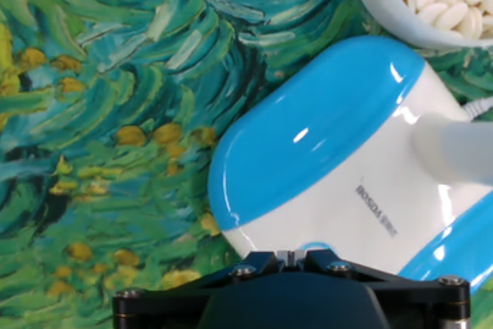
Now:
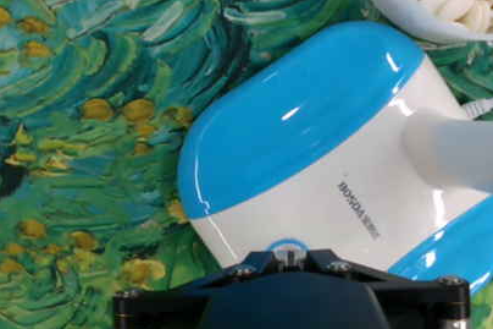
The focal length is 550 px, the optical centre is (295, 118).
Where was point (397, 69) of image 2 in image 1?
[400, 78]
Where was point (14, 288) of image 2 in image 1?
[64, 307]
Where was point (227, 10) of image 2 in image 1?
[241, 34]
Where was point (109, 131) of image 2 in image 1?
[142, 155]
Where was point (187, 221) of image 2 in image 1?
[219, 233]
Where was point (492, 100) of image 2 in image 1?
[489, 100]
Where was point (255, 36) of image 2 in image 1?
[269, 56]
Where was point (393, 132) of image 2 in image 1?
[402, 138]
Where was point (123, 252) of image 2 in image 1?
[163, 265]
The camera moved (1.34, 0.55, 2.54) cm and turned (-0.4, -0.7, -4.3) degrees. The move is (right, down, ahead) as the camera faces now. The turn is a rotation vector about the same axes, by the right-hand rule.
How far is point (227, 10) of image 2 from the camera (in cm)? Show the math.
Same point in image 1: (241, 34)
Lens distortion: small
With the camera's turn undone = (241, 34) rotated by (0.4, 0.7, 4.3) degrees = (254, 27)
Disparity in x = 254 − 227 = 27 px
Pixels from centre = 254 − 295 = -41 px
Depth = (focal length × move right − pixels from centre × move ahead) / disparity = (550 × 1.34 − (-41) × 2.54) / 27 = (737 − (-104.14)) / 27 = 841.14 / 27 = 31.2 cm
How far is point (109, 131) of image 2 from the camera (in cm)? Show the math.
Same point in image 1: (142, 155)
Lens distortion: small
With the camera's turn undone = (142, 155) rotated by (0.4, 0.7, 4.3) degrees = (147, 140)
Disparity in x = 147 − 109 = 38 px
Pixels from centre = 147 − 295 = -148 px
Depth = (focal length × move right − pixels from centre × move ahead) / disparity = (550 × 1.34 − (-148) × 2.54) / 38 = (737 − (-375.92)) / 38 = 1112.92 / 38 = 29.3 cm
